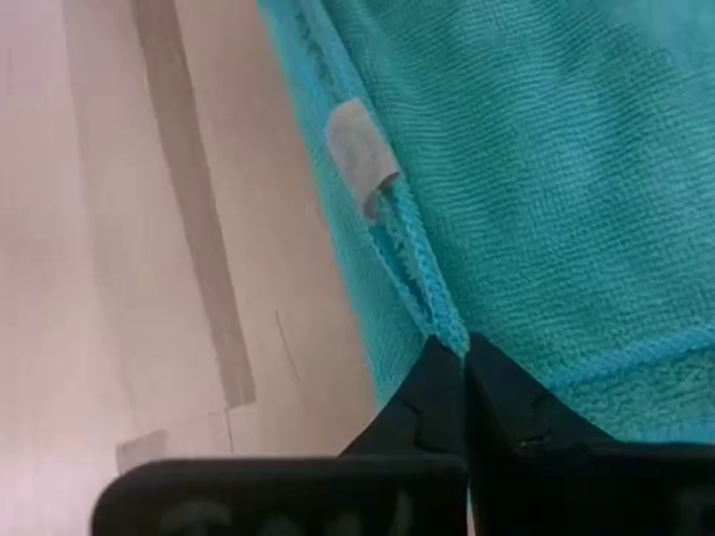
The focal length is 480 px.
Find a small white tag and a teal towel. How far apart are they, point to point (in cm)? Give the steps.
Small white tag: pixel (361, 151), depth ≈ 11.9 cm
Teal towel: pixel (626, 228), depth ≈ 10.9 cm
Gap in the image plane ≈ 6.4 cm
Depth gap = 11.9 − 10.9 = 1.0 cm
Distance = √(gap in the image plane² + depth gap²) = √(6.4² + 1.0²) = 6.5 cm
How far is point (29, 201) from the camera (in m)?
0.147
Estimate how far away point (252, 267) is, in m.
0.128
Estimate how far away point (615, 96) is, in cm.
11.6
